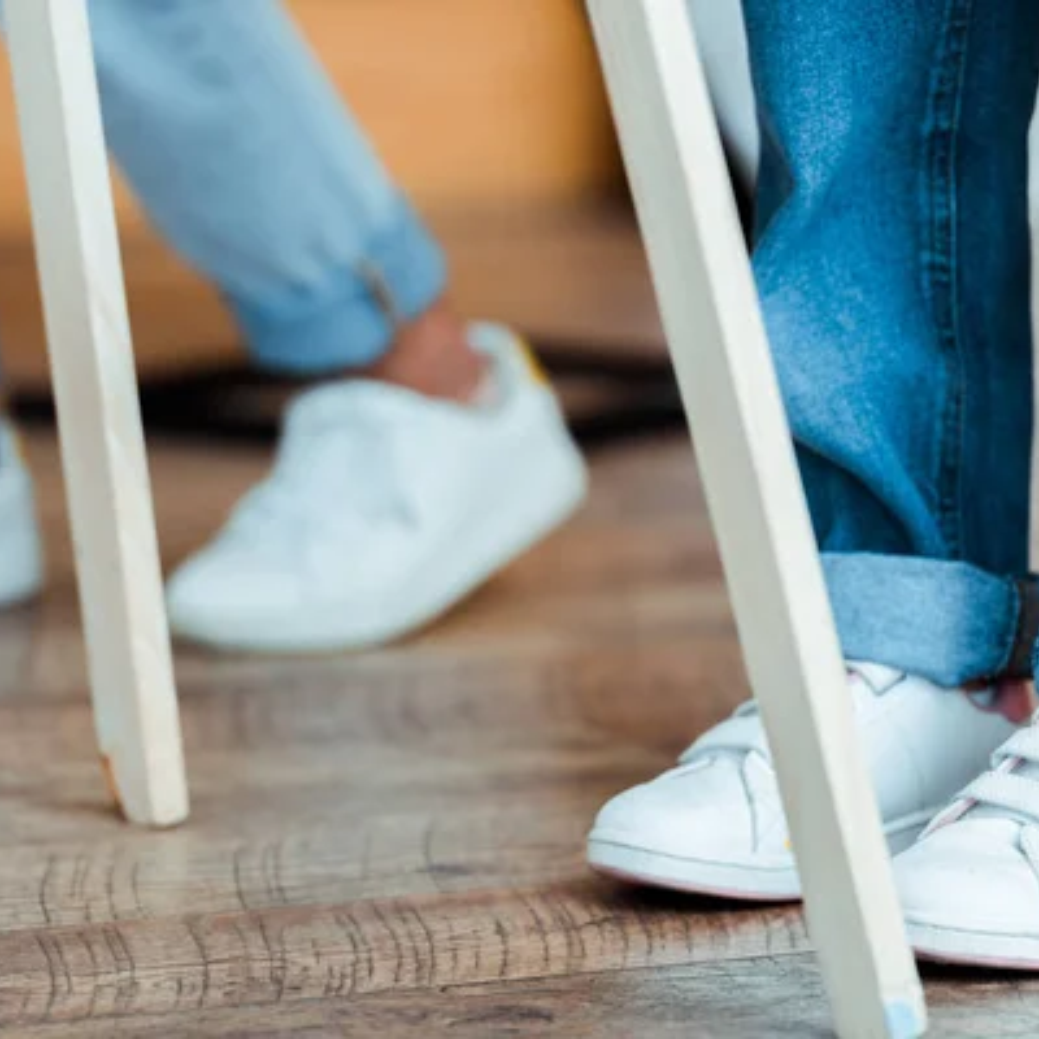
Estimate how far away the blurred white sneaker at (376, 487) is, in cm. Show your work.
Edge pixels: (165, 600), (568, 426)
Real size across the view ≈ 28.6 cm
Apparent size = √((568 - 165)² + (600 - 426)²) = 439 px
Focal length ≈ 4750 px
Depth = focal length × real size / apparent size = 4750 × 28.6 / 439 = 309.5 cm
